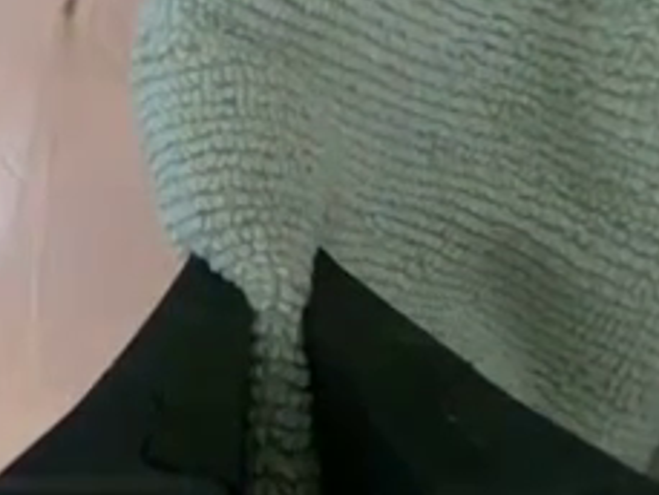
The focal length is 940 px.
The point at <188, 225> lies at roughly 4 in from the camera.
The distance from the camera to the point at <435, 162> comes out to 5 in.
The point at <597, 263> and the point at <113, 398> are 3 in apart.
